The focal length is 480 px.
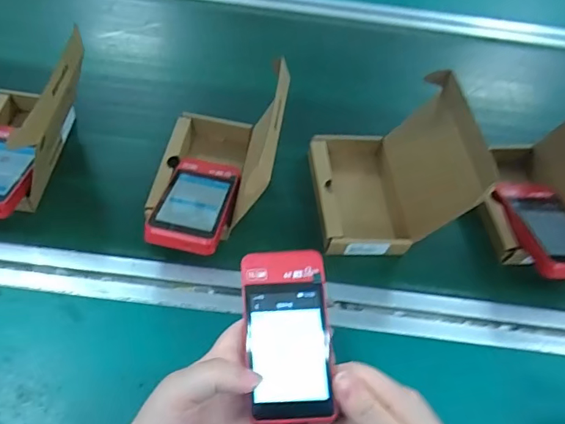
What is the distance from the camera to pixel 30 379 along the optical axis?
1.175 feet

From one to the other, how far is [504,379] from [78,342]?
363 mm

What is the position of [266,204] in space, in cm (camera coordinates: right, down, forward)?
(-1.8, -0.7, 50.6)

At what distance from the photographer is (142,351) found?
38.6 centimetres

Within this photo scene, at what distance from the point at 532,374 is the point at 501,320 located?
50mm

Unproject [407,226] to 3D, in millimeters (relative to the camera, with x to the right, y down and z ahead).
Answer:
(120, 14, 471)

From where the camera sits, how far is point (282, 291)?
35.7 cm

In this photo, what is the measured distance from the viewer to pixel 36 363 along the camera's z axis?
36.6cm

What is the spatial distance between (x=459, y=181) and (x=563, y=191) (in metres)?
0.182

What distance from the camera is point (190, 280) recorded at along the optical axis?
434 millimetres

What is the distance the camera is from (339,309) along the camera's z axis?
435 millimetres

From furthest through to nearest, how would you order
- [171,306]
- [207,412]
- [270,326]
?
[171,306], [270,326], [207,412]

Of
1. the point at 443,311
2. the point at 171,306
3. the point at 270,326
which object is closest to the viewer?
the point at 270,326

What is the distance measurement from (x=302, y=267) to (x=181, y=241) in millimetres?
104

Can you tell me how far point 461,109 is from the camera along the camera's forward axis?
0.461 metres

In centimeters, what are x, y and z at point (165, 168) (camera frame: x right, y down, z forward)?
(-11.8, -4.4, 47.2)

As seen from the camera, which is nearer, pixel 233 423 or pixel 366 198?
pixel 233 423

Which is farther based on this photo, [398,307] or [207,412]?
[398,307]

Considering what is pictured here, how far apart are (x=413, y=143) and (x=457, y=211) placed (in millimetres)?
99

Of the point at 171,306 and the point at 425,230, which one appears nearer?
the point at 171,306

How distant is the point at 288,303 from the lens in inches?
13.89

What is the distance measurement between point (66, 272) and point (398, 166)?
34.5 cm

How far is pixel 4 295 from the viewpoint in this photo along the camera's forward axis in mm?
395
